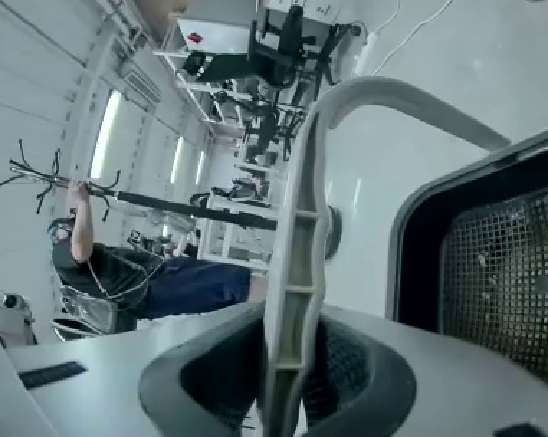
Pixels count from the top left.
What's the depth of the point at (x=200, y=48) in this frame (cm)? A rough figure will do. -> It's 191 cm away.
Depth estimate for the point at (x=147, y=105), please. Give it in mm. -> 3449 mm or so.
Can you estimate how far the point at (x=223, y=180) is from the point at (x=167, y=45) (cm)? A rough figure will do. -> The distance is about 295 cm.
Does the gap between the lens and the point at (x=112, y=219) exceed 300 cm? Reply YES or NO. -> YES
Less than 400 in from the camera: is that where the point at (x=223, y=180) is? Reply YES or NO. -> YES
